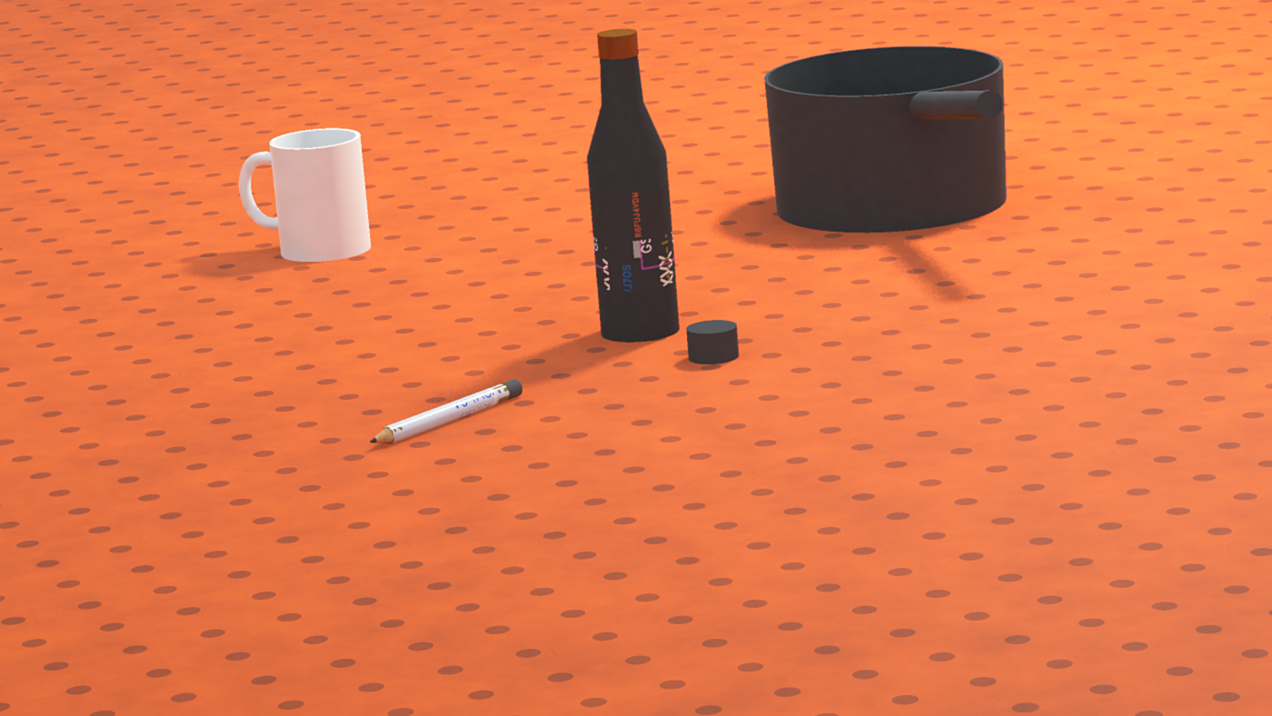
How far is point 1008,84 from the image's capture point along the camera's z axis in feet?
12.388

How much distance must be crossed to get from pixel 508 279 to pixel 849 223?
289 millimetres

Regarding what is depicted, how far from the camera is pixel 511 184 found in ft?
11.574

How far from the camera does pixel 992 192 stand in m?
3.293

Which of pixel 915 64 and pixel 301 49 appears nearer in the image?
pixel 915 64

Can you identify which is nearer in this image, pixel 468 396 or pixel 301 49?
pixel 468 396

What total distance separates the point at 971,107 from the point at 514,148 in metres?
0.703

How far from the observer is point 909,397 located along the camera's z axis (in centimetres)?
279.1

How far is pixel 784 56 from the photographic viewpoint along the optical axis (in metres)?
3.987

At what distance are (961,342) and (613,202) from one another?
11.01 inches

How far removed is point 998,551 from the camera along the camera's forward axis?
2.454 m

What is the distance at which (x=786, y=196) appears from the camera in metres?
3.306

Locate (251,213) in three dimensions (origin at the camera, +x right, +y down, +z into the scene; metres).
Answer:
(-0.325, -0.122, 3.353)

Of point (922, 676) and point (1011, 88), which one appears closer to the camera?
point (922, 676)

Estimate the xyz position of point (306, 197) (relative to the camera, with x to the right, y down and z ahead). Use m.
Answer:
(-0.273, -0.133, 3.293)

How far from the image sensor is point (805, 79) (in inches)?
133.63

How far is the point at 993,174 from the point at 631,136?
452 mm

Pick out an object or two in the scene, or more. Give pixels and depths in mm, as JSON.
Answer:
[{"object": "cylinder", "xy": [712, 342], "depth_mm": 2908}, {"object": "bottle", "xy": [630, 203], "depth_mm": 2959}]
